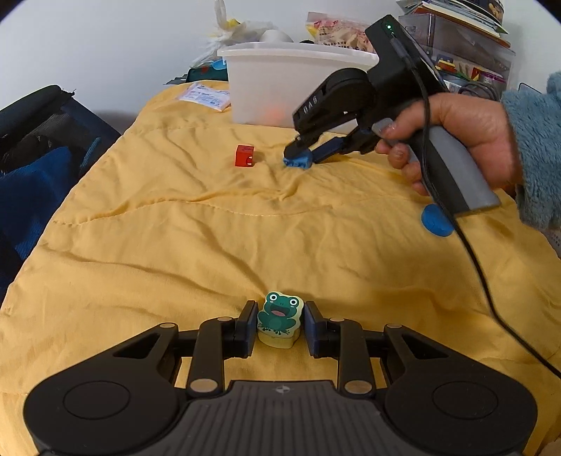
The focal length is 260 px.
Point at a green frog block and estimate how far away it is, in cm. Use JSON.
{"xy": [279, 319], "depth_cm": 14.2}
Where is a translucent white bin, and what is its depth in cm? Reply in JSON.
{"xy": [281, 88], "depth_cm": 34.7}
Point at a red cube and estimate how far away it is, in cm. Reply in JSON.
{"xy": [244, 156], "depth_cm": 29.5}
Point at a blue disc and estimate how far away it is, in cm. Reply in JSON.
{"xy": [437, 221], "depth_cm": 22.8}
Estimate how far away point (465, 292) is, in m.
0.177
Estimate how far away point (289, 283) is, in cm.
18.5
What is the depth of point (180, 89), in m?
0.479
